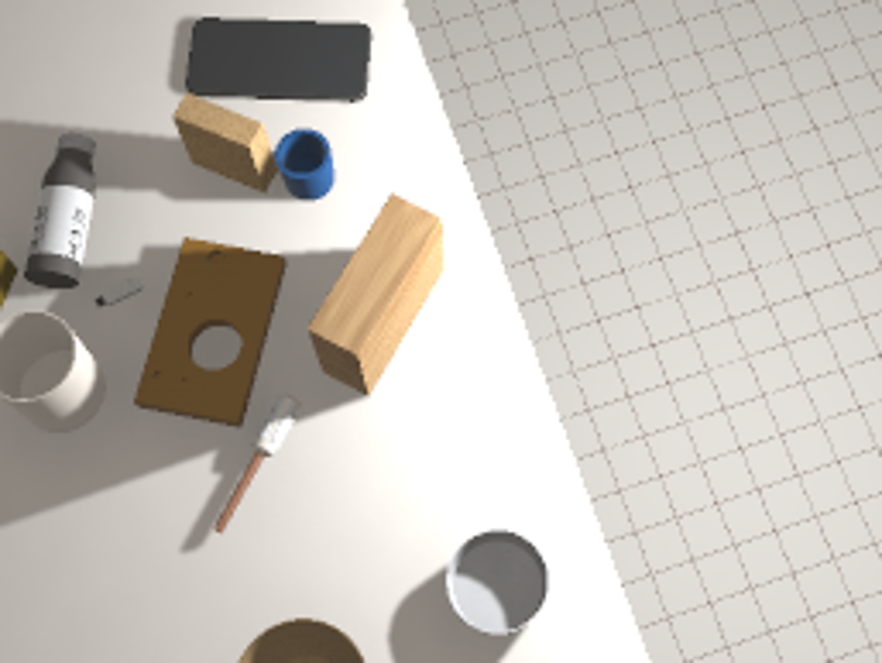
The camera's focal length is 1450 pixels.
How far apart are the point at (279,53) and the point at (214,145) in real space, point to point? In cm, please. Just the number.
13.3
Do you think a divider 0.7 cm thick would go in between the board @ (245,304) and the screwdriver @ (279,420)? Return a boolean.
True
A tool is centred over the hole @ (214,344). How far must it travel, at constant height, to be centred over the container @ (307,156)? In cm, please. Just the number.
16.6
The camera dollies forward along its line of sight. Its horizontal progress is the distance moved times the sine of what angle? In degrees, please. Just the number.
19
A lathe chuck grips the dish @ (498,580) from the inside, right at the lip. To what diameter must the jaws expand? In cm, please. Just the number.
7.3
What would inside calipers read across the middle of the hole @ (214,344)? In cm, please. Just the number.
4.2
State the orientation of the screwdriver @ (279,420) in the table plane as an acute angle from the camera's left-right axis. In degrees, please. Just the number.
64
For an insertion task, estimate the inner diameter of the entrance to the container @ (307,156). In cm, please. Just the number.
3.7
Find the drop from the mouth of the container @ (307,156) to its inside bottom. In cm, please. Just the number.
4.5
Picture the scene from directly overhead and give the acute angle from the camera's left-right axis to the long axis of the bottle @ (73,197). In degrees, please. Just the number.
86
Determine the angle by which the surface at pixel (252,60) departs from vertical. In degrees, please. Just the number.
90
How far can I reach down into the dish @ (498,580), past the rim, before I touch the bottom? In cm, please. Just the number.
2.5
